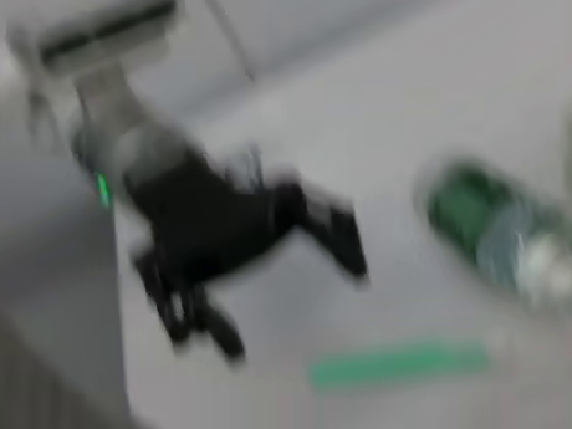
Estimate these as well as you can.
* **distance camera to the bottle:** 0.462 metres
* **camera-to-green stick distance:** 0.471 metres
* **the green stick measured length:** 0.117 metres
